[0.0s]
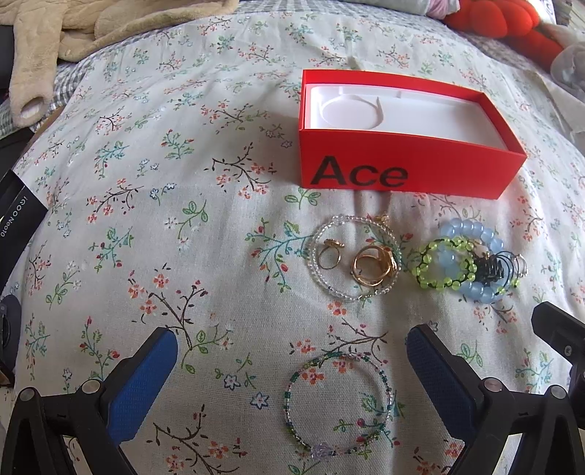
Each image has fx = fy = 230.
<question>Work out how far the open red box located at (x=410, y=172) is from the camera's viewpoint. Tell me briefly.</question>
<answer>The open red box located at (x=410, y=172) sits about 17.8 cm away.</answer>
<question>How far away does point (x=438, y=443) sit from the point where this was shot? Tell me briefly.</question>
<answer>Close to 10.2 cm.</answer>
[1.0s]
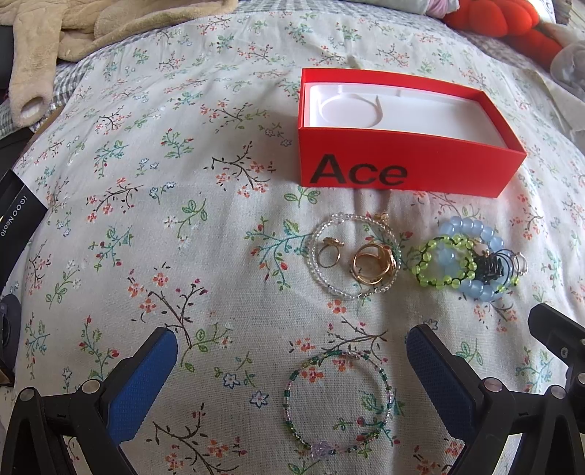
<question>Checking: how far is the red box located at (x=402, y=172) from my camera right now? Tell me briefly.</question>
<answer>About 18.1 cm.</answer>
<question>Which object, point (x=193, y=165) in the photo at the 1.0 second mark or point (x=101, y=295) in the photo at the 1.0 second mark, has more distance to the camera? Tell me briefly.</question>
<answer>Point (x=193, y=165) in the photo at the 1.0 second mark is deeper.</answer>
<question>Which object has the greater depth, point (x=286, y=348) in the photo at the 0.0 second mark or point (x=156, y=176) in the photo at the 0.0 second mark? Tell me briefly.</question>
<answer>It would be point (x=156, y=176) in the photo at the 0.0 second mark.</answer>
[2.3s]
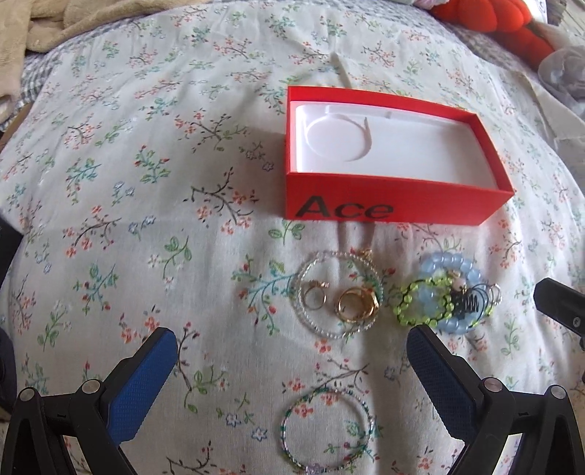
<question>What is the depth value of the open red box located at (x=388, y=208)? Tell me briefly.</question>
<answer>That's 18.7 cm.</answer>
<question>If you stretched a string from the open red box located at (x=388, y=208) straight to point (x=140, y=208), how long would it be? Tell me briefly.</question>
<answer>It's about 19.6 cm.</answer>
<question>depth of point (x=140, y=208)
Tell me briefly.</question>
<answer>Estimated at 19.4 cm.</answer>
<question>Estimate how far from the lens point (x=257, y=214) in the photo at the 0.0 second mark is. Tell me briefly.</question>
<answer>It's roughly 19.4 cm from the lens.</answer>
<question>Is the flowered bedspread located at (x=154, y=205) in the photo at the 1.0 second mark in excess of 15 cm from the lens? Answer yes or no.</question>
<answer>yes</answer>
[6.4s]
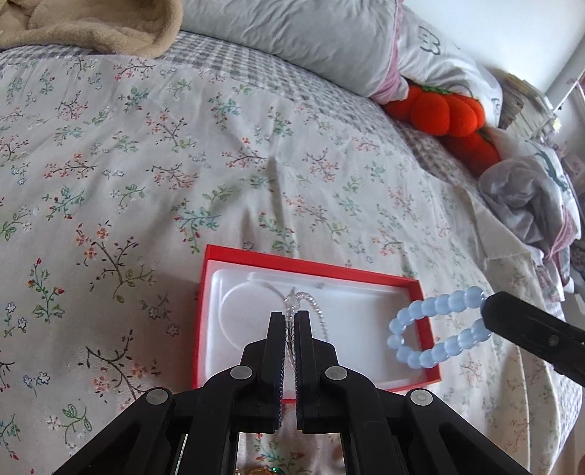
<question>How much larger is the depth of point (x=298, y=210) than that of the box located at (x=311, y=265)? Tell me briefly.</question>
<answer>About 10.9 cm further away.</answer>
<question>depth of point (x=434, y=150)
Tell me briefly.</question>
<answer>Its depth is about 63.2 cm.</answer>
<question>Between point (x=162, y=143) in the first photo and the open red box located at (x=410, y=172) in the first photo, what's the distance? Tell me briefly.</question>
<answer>My estimate is 23.3 cm.</answer>
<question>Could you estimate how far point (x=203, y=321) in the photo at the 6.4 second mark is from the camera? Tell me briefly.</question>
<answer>It's roughly 14.4 cm from the lens.</answer>
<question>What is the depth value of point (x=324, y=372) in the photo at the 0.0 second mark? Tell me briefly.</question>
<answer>13.8 cm or so.</answer>
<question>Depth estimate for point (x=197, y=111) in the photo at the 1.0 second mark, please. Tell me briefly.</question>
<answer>The camera is 25.8 cm from point (x=197, y=111) in the photo at the 1.0 second mark.</answer>
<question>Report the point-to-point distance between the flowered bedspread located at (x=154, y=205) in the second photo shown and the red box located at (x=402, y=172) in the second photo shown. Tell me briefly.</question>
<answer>Straight line: 19.6 cm.</answer>
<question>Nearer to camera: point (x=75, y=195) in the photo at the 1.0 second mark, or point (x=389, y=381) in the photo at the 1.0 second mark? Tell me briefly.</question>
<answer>The closer one is point (x=389, y=381) in the photo at the 1.0 second mark.</answer>
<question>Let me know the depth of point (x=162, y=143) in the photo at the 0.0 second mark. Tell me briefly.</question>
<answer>Close to 23.6 cm.</answer>
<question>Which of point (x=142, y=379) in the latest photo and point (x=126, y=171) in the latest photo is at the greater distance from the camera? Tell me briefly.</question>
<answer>Point (x=126, y=171) in the latest photo.</answer>
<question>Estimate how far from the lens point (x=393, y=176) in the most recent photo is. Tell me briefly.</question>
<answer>It's roughly 43.2 cm from the lens.</answer>
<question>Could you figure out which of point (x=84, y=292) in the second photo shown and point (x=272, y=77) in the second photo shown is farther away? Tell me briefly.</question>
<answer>point (x=272, y=77) in the second photo shown</answer>
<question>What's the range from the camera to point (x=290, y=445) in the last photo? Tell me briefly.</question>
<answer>That's 15.7 cm.</answer>
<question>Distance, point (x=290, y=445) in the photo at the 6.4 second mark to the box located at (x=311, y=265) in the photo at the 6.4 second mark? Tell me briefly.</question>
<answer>Best guess: 13.9 cm.</answer>
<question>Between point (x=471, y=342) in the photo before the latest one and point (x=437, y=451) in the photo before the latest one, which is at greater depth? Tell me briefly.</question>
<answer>Point (x=471, y=342) in the photo before the latest one, by depth.</answer>
